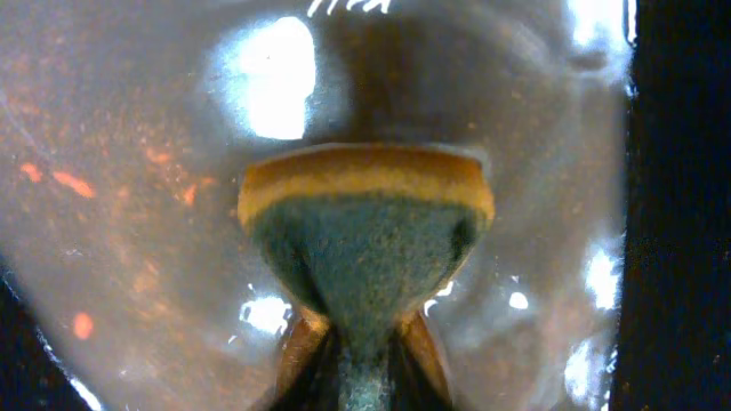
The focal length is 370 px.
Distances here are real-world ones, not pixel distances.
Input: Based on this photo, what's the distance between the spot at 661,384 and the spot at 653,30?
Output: around 3.5 inches
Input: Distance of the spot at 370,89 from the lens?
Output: around 3.4 inches
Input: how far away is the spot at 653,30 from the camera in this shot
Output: around 3.0 inches
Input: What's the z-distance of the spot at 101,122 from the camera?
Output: around 3.5 inches
